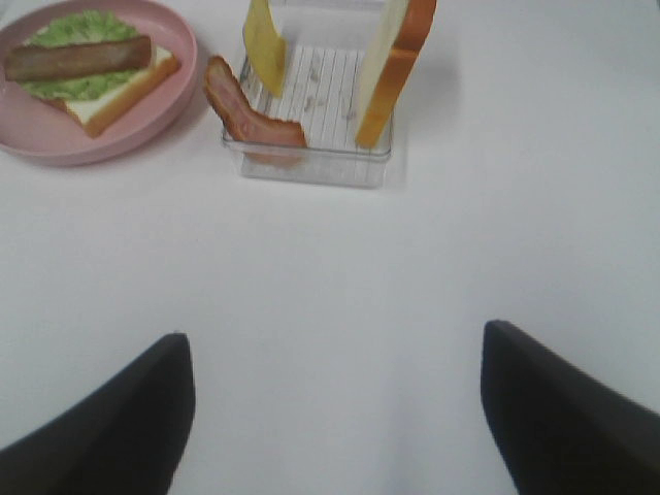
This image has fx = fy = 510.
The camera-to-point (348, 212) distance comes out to 413 millimeters.
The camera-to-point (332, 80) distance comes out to 494 millimeters.
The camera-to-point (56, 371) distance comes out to 350 millimeters.
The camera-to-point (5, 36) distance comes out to 490 millimeters.
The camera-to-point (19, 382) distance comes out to 347 millimeters.
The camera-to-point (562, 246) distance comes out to 395 millimeters.
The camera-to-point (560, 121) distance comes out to 464 millimeters.
